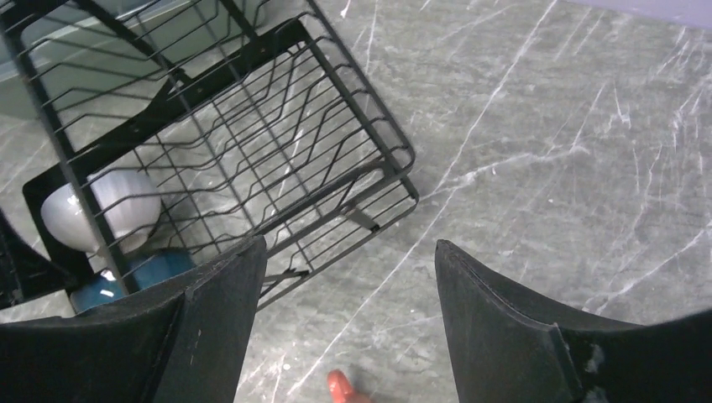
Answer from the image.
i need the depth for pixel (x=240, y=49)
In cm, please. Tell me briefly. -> Somewhere near 44.8 cm.
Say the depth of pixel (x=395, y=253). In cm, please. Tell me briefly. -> 46.1 cm from the camera.
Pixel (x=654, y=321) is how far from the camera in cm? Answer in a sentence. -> The depth is 41.7 cm.
